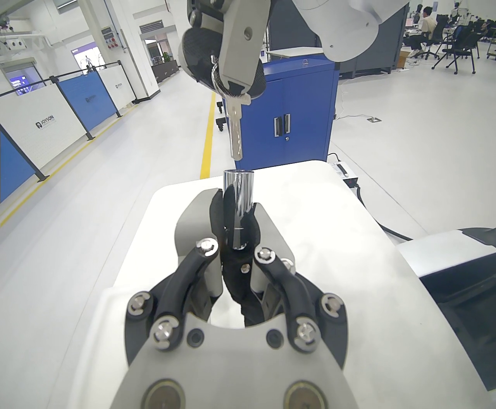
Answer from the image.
- the chrome cylinder seen at <238, 182> span: 2 in
